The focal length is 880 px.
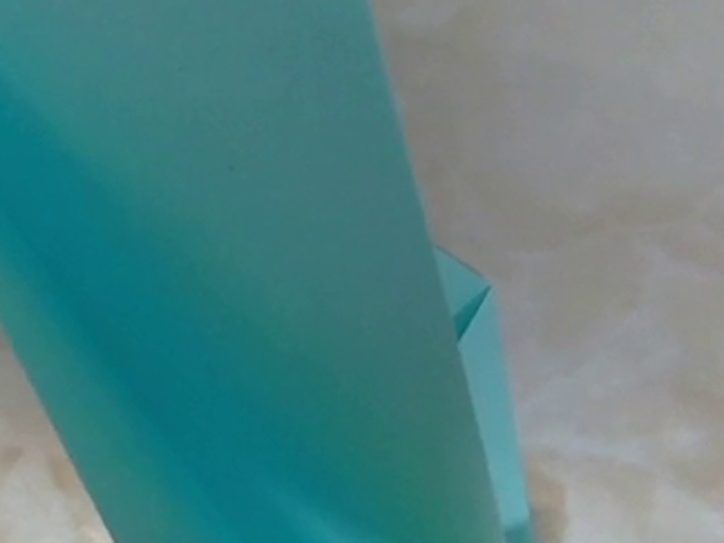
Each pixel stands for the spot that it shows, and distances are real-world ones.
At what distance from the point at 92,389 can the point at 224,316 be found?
0.070 ft

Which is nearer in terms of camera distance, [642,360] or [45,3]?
[45,3]

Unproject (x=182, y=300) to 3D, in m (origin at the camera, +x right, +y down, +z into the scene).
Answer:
(-0.025, 0.004, 0.119)

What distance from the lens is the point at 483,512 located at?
0.129 m

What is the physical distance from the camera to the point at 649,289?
132 mm

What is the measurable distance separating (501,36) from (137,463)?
78 millimetres

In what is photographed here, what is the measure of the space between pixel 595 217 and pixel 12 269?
82 millimetres

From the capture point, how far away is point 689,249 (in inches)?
5.20

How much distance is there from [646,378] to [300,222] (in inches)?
2.19

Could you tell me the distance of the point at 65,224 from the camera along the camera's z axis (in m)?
0.116

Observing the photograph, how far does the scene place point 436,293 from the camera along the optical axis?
4.93 inches

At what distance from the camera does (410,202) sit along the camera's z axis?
0.123 metres

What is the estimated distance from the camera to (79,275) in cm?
11.7

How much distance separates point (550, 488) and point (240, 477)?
0.151ft

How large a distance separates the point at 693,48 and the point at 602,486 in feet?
0.208

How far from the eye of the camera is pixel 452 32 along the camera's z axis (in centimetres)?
12.3

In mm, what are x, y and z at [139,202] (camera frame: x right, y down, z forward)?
(-30, -9, 116)

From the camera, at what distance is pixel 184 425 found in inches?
4.77

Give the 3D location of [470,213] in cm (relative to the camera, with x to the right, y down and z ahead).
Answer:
(1.5, -0.8, 12.7)
